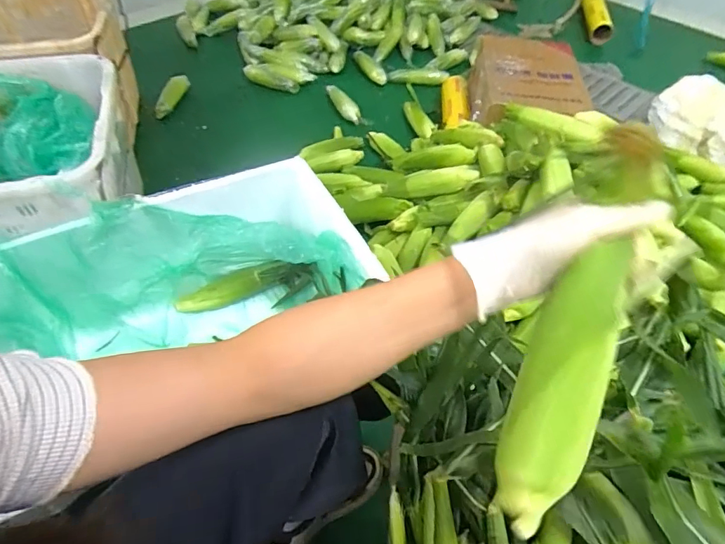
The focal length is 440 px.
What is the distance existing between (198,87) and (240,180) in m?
0.94

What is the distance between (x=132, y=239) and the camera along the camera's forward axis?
82.1 centimetres

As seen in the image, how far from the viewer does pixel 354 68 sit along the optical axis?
1.72 meters

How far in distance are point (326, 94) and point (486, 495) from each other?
145.5 cm

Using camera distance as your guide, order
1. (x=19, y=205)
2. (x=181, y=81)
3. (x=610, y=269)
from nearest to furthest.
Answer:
(x=610, y=269)
(x=19, y=205)
(x=181, y=81)

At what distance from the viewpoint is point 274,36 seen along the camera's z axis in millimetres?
1648

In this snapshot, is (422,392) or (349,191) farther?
(349,191)

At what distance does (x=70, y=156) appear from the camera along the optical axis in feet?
2.91

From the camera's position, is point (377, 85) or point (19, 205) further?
point (377, 85)

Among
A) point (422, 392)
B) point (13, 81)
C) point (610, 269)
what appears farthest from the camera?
point (13, 81)

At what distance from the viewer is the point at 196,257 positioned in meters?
0.91

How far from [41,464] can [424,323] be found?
0.788 feet

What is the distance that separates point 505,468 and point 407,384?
0.634 ft

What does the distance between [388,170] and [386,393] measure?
889mm

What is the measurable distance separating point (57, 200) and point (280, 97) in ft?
3.10

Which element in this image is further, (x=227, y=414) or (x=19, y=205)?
(x=19, y=205)

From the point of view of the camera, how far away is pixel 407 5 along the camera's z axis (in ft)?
5.80

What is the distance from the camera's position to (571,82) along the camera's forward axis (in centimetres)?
133.7

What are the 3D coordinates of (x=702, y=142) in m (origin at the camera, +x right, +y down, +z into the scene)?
(1.004, -0.384, 1.312)

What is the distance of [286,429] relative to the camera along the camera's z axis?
0.40m

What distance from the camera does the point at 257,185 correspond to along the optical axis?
84.9 cm

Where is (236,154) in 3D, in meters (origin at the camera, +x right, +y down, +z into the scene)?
(-0.432, -0.403, 1.515)

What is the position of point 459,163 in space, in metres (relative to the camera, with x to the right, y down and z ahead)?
(0.249, -0.278, 1.140)
